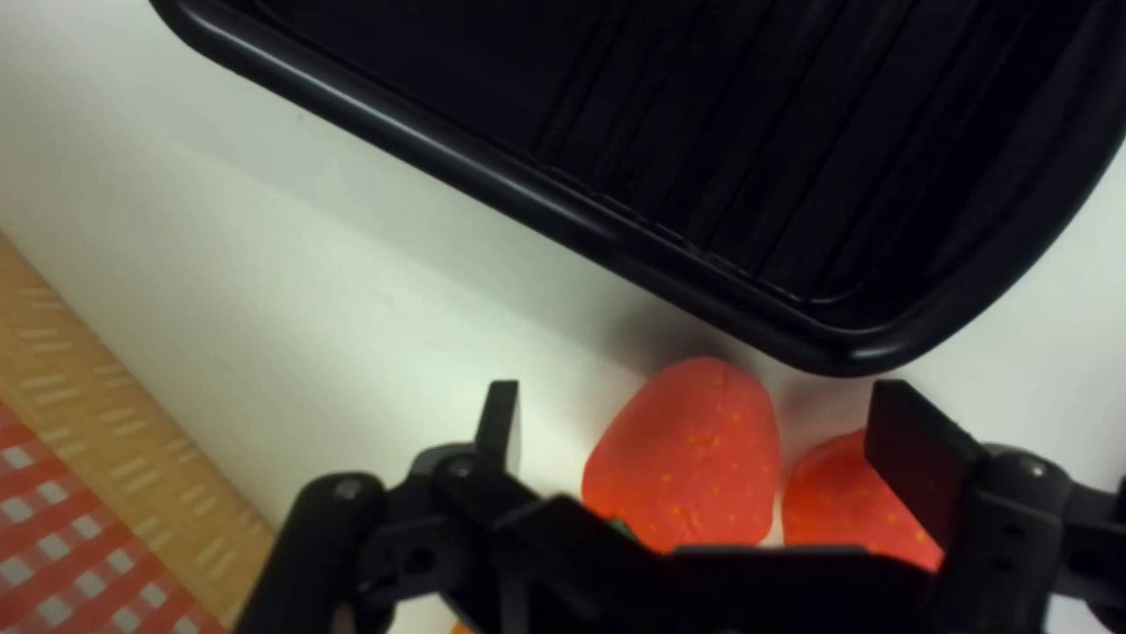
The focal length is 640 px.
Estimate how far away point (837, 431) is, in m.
0.206
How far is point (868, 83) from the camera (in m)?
0.184
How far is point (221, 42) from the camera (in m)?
0.166
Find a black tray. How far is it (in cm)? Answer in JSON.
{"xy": [819, 161], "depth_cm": 18.9}
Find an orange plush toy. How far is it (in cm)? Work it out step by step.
Location: (682, 465)
Edge pixels: (591, 454), (778, 454)
Size in the image = 778 − 591 = 187 px
True size ≈ 5.0 cm
Depth = focal length × true size / size in the image = 640 × 5.0 / 187 = 17.1 cm
